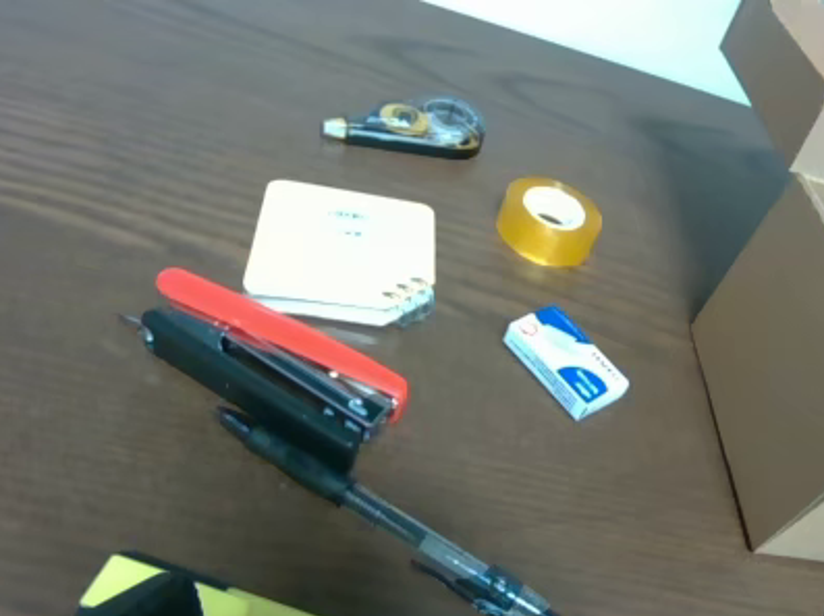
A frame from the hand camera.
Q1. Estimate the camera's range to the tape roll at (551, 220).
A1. 0.358 meters

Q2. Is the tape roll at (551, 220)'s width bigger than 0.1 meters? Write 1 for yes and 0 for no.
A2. 0

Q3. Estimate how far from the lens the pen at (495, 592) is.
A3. 0.227 meters

